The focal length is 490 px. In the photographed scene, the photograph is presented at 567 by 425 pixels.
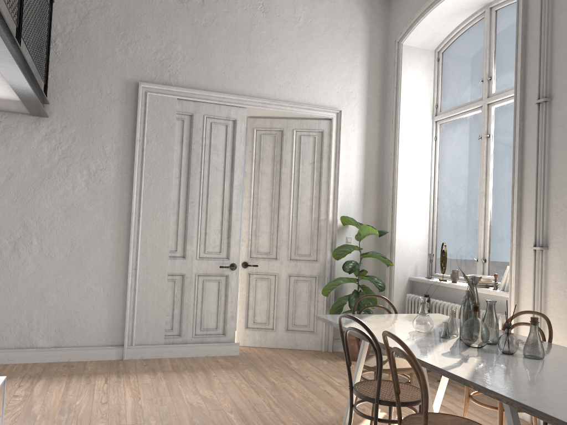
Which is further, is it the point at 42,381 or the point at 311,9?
the point at 311,9

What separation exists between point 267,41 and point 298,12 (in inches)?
22.0

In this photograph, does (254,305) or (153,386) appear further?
(254,305)

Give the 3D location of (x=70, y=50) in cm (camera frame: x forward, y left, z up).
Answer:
(504, 219, 171)

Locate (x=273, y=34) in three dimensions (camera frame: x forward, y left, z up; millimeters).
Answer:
(5763, 114, 2139)

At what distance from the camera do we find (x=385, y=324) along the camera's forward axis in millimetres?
3409

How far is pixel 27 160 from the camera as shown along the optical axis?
16.0 ft

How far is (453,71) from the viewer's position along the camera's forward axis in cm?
578

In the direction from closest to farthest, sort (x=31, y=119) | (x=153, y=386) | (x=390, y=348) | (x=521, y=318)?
(x=390, y=348), (x=521, y=318), (x=153, y=386), (x=31, y=119)

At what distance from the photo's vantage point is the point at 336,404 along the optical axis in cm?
402

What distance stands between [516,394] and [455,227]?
383 centimetres

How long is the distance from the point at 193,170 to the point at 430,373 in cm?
333

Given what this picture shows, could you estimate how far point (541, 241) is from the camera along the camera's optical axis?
149 inches

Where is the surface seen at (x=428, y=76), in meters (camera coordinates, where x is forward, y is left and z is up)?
(6.02, -1.78, 1.72)

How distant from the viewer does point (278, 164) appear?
604cm

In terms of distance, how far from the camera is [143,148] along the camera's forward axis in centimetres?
524

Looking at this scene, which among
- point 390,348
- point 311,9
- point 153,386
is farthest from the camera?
point 311,9

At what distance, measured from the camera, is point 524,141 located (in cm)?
405

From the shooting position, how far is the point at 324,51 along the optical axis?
19.6ft

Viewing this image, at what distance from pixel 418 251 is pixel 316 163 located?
1626 millimetres

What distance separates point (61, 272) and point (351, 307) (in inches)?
121

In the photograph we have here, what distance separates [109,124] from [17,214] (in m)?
1.28

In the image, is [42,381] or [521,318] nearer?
[521,318]
